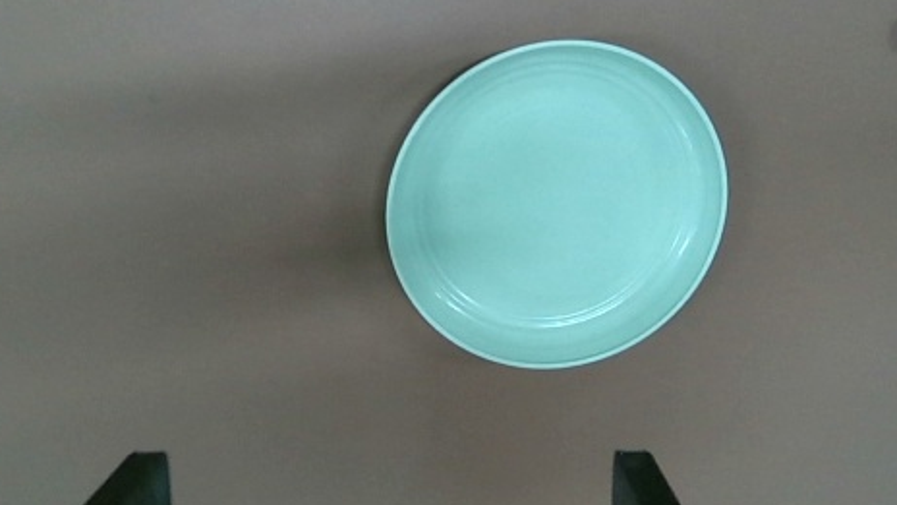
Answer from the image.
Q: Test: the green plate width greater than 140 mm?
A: Yep.
